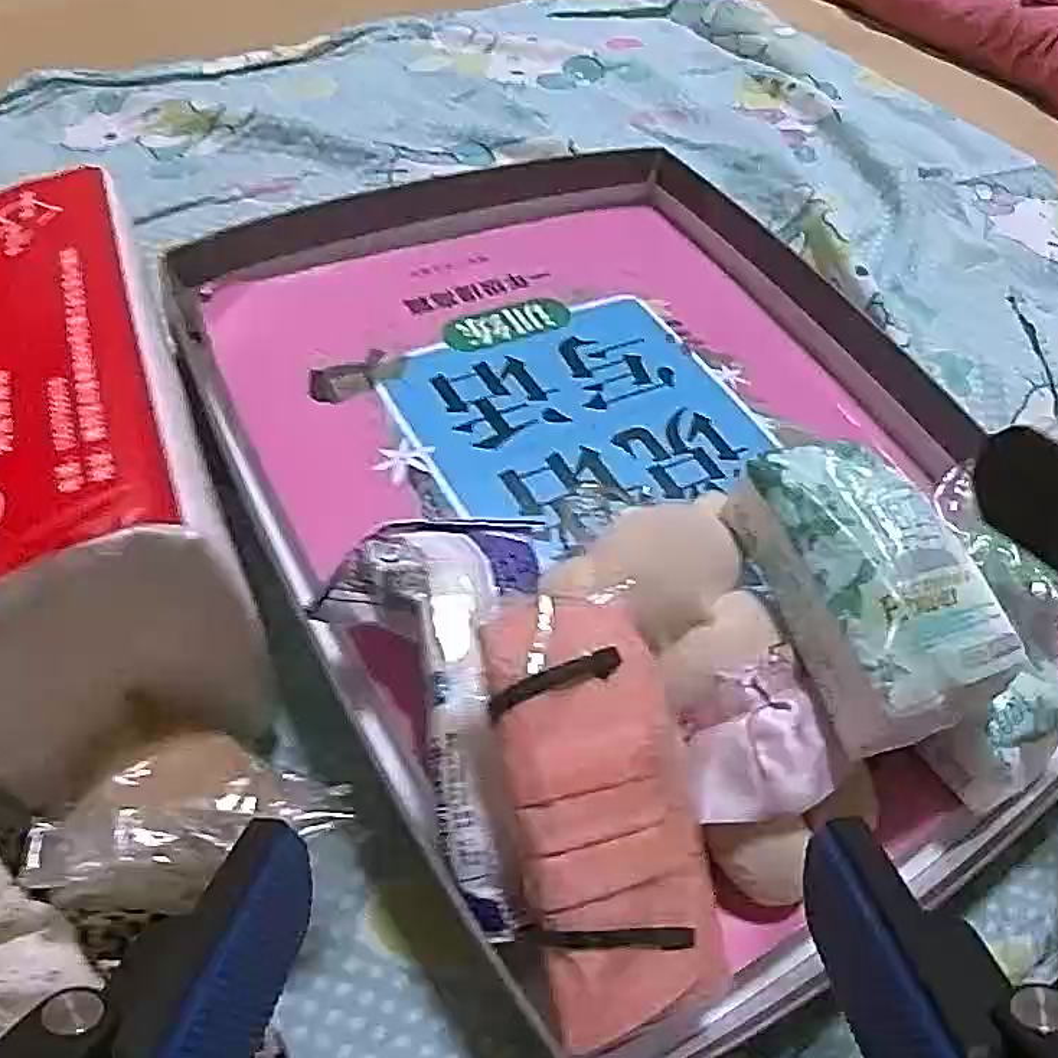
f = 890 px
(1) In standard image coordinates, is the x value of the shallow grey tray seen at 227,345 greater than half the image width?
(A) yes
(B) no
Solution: (B) no
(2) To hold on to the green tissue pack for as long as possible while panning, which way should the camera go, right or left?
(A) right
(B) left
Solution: (A) right
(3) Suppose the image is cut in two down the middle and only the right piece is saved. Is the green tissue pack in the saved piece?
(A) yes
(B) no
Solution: (A) yes
